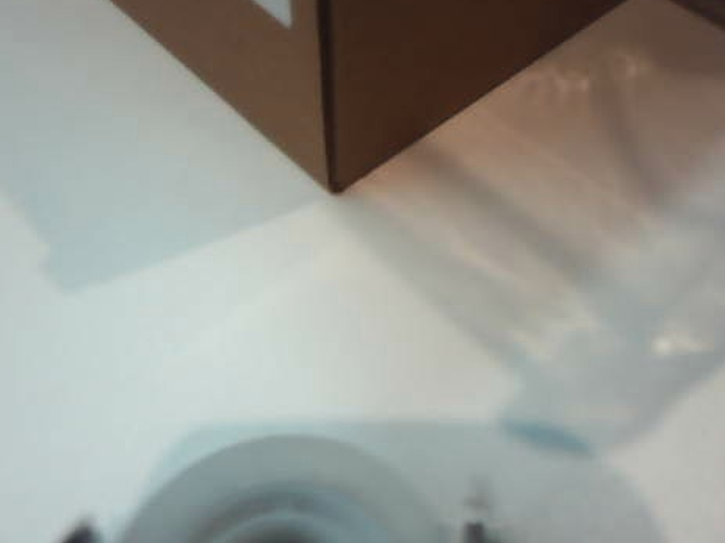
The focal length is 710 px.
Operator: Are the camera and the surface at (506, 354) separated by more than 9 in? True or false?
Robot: False
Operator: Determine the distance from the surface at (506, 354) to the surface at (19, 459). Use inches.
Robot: 3.3 in
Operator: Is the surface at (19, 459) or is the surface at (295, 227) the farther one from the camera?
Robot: The surface at (295, 227)
